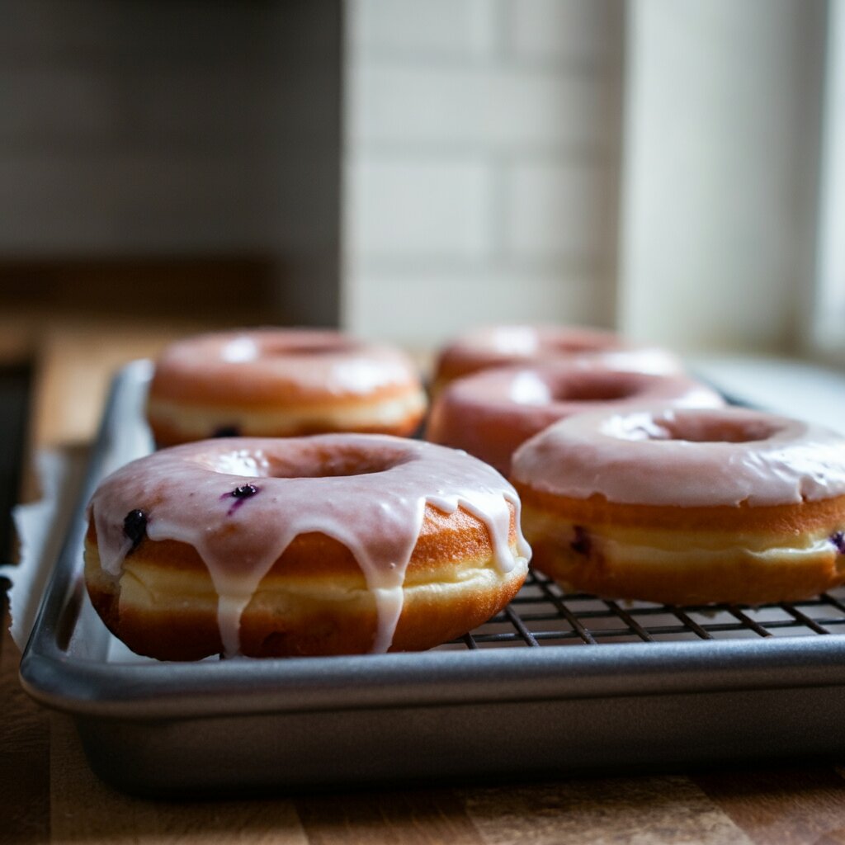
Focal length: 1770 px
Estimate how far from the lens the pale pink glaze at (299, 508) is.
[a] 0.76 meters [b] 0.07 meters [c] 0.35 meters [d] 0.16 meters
c
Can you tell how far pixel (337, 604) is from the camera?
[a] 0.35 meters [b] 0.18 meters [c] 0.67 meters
a
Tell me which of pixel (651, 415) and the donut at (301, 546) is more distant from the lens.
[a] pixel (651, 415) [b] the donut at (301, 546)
a
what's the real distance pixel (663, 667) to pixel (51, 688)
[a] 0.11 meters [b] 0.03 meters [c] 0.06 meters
a
